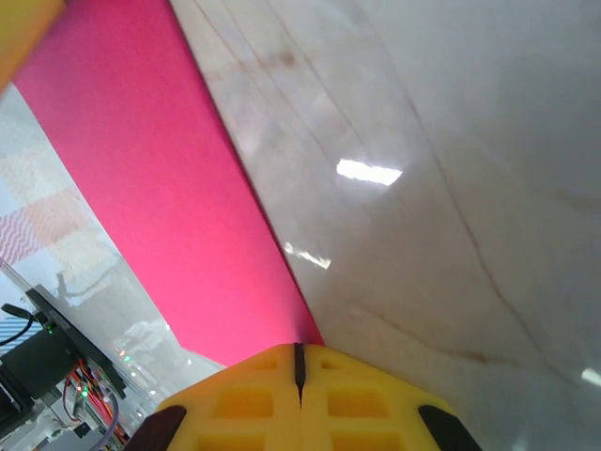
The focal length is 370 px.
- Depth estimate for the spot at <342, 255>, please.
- Approx. 2.6 inches.
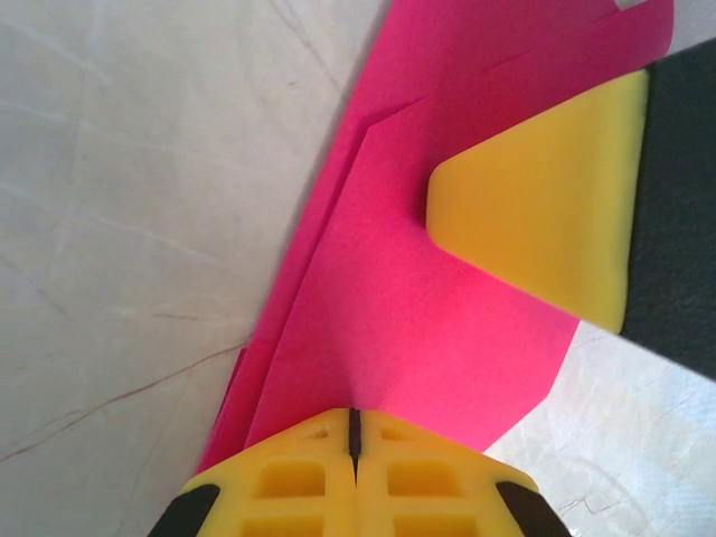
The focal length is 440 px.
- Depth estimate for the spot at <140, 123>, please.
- Approx. 2.4 inches.
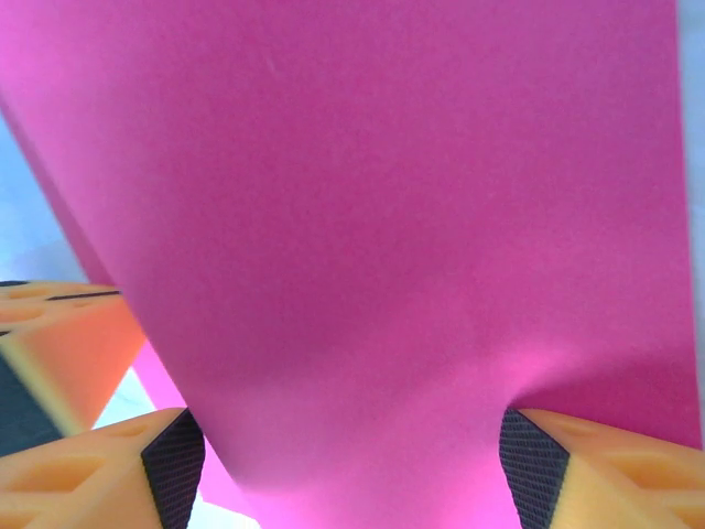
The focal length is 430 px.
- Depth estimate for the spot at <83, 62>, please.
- Approx. 3.4 inches.
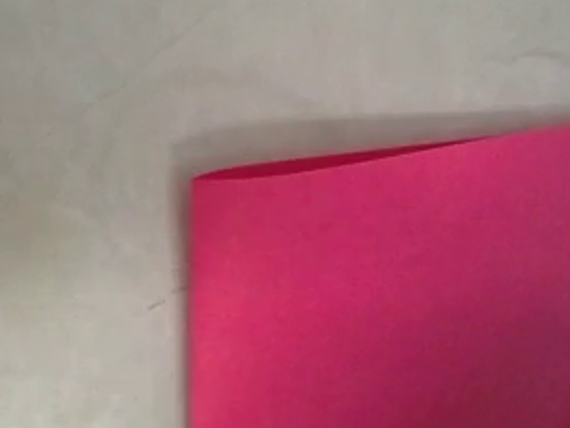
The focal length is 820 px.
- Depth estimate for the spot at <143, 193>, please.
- Approx. 4.9 inches.
